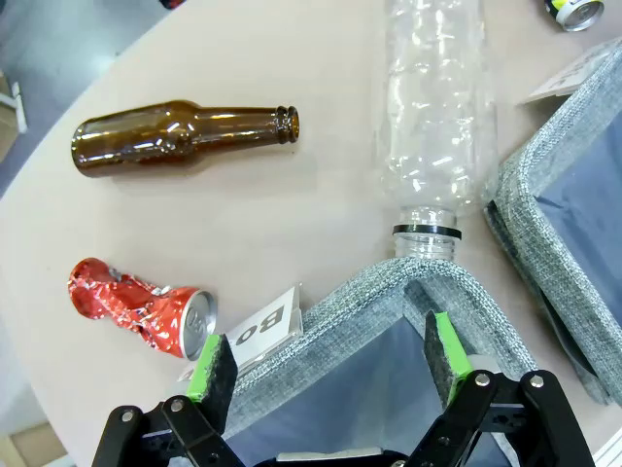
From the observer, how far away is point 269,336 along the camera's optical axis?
0.638ft

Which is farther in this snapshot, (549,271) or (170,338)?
(170,338)

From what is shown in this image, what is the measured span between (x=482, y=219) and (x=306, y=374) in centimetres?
16.9

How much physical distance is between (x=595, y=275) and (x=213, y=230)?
0.306m

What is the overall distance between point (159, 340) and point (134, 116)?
0.541 ft

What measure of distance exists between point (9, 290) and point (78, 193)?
0.168 metres

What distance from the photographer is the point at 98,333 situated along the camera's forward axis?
0.908 feet

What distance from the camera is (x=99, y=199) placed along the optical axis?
11.35 inches

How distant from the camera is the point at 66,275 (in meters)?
0.289

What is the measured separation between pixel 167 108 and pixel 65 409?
32.2 cm

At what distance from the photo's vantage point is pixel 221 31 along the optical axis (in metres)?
0.285

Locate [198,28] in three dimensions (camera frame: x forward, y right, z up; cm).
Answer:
(29.0, -11.0, 20.5)

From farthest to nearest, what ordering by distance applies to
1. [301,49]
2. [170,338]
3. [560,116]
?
1. [301,49]
2. [170,338]
3. [560,116]

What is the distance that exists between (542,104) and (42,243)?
19.58 inches

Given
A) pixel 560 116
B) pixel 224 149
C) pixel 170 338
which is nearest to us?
pixel 560 116

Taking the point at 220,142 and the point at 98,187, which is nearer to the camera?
the point at 220,142

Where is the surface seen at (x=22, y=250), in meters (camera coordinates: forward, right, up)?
(0.304, -0.327, -0.013)

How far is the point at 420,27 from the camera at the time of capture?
0.202 metres

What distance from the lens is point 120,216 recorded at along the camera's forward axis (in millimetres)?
282

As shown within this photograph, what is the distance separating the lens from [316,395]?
23.8 cm

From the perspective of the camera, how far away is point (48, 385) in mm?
285

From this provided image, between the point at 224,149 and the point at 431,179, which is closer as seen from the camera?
the point at 431,179

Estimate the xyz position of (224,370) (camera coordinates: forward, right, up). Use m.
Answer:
(0.122, -0.032, -0.049)
